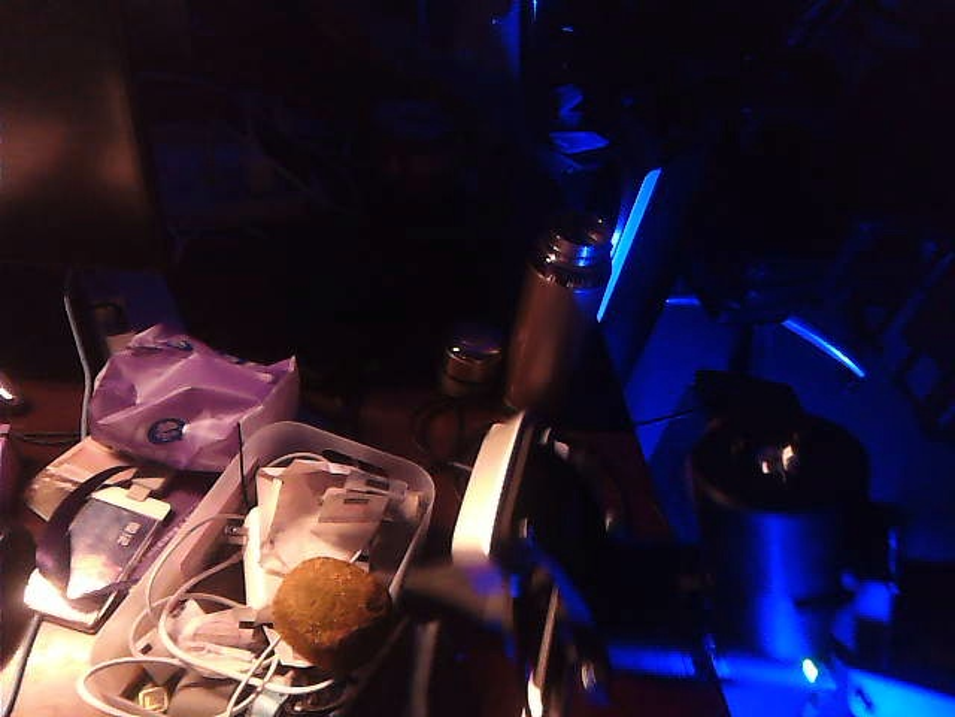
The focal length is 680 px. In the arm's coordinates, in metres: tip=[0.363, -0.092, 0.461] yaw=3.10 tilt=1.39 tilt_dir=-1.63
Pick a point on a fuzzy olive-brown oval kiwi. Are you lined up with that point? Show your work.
Fuzzy olive-brown oval kiwi: pixel (327, 607)
Where the gripper would land if lowered straight down: below the image
Offset right in the image ≈ -0.053 m
Offset up in the image ≈ 0.165 m
Image right, in the arm's axes = (cos(yaw), sin(yaw)) = (cos(3.10), sin(3.10)) = (-0.999, 0.042)
Image up, in the arm's axes = (-sin(yaw), cos(yaw)) = (-0.042, -0.999)
Move = offset right × image right + offset up × image up = -0.053 × (-0.999, 0.042) + 0.165 × (-0.042, -0.999) = (0.046, -0.167) m
Goal = tip + move = (0.363, -0.092) + (0.046, -0.167) = (0.409, -0.259) m
Distance to move = √(0.046² + (-0.167)²) = 0.173 m
Lined up (within 0.02 m)? 0.173 ≥ 0.02, so no
